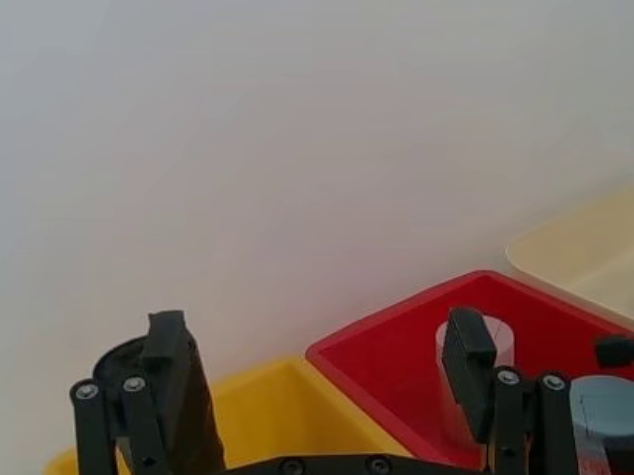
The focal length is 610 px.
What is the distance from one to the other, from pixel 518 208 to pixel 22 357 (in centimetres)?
45.2

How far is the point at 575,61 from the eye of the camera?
0.581 meters

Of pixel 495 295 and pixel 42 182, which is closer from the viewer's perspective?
pixel 42 182

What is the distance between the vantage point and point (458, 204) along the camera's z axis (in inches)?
21.87

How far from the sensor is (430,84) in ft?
1.644

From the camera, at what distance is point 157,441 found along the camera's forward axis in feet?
0.447

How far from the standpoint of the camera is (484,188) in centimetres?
56.6

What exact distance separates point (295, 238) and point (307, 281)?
0.040 meters

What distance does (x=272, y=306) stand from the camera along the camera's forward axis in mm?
483

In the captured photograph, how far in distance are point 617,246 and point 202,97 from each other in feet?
1.396

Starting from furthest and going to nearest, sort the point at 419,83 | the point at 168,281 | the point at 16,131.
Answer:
the point at 419,83
the point at 168,281
the point at 16,131

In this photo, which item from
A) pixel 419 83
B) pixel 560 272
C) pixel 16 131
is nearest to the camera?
pixel 16 131

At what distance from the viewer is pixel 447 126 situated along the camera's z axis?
1.718ft

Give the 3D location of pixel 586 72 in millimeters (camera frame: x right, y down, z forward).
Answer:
(260, -159, 593)

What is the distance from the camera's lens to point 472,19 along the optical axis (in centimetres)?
50.5

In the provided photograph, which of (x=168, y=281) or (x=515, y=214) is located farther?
(x=515, y=214)

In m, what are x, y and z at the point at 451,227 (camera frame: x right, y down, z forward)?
(0.123, -0.009, 0.559)

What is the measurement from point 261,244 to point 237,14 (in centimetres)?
16.2

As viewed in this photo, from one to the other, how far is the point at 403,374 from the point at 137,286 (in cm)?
21.1

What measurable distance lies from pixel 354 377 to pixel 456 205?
199 mm

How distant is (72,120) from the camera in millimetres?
372

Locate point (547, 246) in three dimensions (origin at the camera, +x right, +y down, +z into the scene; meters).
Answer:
(0.205, 0.008, 0.541)

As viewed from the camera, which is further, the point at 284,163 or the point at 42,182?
the point at 284,163
